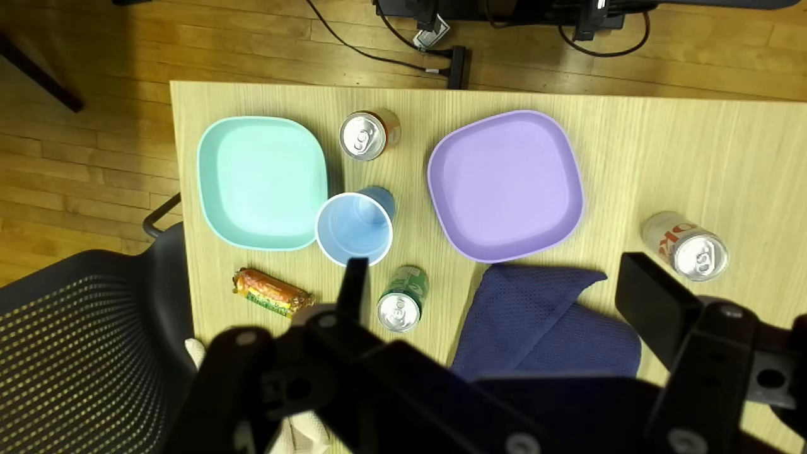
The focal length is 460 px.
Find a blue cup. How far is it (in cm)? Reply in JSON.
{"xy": [354, 216], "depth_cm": 60.7}
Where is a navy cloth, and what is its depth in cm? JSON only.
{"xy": [533, 333], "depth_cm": 61.4}
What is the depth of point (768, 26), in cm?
116.1
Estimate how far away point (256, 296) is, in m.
0.678
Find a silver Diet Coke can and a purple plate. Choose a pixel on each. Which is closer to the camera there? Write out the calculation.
Silver Diet Coke can: pixel (690, 248), depth ≈ 50.6 cm
Purple plate: pixel (505, 188), depth ≈ 60.9 cm
Compare the depths: 50.6 < 60.9
Closer: silver Diet Coke can
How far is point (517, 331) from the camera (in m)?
0.618
